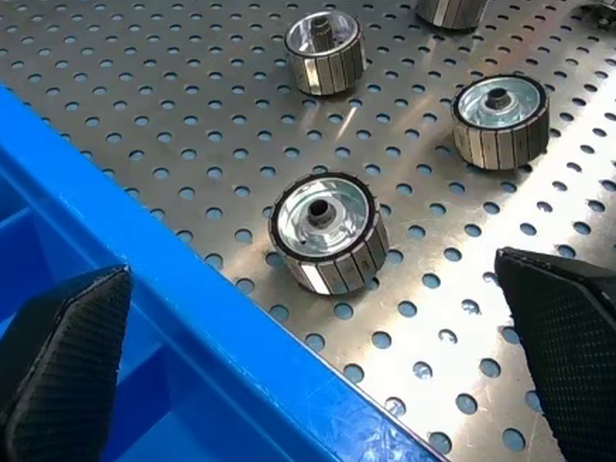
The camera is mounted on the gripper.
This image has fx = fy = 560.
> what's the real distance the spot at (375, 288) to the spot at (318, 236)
3.5 cm
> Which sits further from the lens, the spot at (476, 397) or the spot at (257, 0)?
the spot at (257, 0)
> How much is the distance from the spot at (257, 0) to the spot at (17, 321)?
32.1 cm
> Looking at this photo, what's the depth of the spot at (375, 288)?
22.8 cm
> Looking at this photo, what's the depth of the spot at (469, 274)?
23.5 cm
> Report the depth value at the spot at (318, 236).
21.2 cm
